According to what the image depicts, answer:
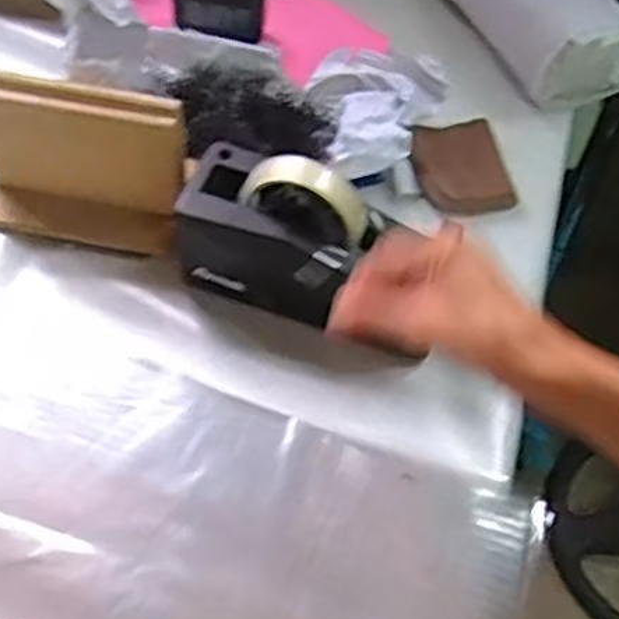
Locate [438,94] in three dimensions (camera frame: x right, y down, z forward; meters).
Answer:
(0.115, -0.193, 0.739)

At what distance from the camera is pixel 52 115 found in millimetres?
600

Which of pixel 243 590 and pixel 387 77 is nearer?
pixel 243 590

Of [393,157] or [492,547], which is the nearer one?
[492,547]

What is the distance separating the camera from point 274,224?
57.4 centimetres

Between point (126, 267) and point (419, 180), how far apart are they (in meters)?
0.260

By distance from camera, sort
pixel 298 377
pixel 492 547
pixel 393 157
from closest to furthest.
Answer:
pixel 492 547 < pixel 298 377 < pixel 393 157

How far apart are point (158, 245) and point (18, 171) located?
0.414 ft

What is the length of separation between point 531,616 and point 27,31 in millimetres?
1119

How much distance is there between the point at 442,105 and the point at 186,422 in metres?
0.371

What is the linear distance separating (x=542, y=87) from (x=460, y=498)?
39.4cm

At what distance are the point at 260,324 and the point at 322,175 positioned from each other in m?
0.137

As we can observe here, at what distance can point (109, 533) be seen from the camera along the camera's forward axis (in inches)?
21.10

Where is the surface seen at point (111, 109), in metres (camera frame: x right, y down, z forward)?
(-0.145, -0.146, 0.597)

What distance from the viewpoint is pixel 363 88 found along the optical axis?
28.55 inches

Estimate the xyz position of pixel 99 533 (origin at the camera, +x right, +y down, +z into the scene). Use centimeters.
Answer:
(-13.9, 14.8, 53.6)

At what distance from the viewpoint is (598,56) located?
2.370ft

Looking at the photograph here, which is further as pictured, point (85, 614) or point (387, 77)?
point (387, 77)

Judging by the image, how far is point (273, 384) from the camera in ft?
1.984

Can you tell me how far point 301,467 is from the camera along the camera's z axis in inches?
22.50

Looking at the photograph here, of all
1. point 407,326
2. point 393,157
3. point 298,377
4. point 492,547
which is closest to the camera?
point 407,326

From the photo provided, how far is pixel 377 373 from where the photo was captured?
2.001 ft

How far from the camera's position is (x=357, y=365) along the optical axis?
24.11 inches
